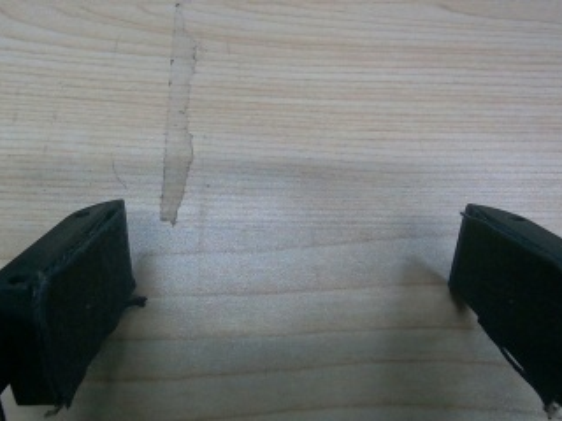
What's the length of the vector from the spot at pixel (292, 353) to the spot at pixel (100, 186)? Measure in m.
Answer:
0.088
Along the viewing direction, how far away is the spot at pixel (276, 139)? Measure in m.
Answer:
0.151
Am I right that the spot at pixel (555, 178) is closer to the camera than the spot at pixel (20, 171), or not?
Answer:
No.
